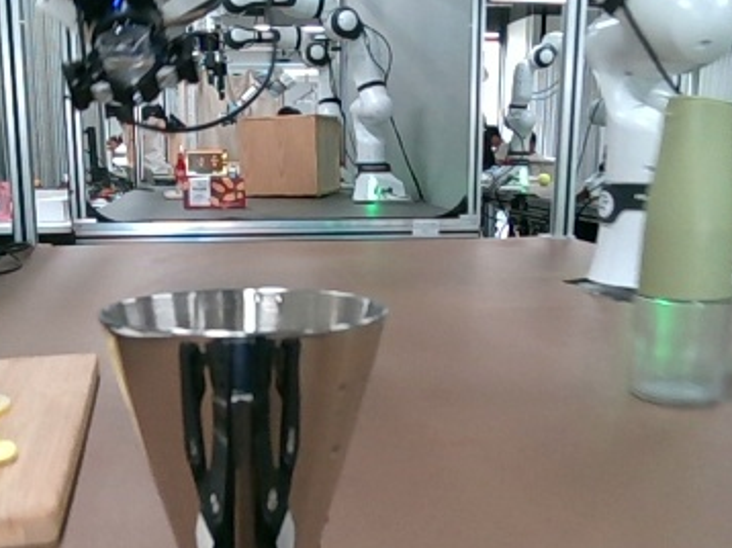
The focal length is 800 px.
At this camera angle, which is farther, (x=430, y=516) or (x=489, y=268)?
(x=489, y=268)

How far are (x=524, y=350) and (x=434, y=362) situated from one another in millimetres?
107

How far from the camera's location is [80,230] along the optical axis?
215.1 cm

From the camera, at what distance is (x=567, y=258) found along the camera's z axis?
4.913ft

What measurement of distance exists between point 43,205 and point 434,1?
1.427 m

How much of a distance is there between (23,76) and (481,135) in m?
1.320

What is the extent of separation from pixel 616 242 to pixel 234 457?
106.0cm

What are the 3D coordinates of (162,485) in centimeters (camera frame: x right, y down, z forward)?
(-3.3, 3.4, 12.5)

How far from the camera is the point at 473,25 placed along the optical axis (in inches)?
92.73

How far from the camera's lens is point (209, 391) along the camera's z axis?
0.113 meters

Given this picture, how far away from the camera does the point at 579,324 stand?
92.8 cm

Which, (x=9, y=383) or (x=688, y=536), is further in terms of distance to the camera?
(x=9, y=383)

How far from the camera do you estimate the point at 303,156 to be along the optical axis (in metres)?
3.129

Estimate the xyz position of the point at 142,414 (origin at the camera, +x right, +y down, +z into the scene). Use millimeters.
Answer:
(-35, 22, 121)

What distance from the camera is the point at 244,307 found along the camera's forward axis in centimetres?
15.1

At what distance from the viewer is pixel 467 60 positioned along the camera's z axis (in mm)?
2425

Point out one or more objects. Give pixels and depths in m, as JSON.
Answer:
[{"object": "measuring cup", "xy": [242, 397], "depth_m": 0.113}]

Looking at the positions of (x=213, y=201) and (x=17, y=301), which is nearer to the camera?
(x=17, y=301)
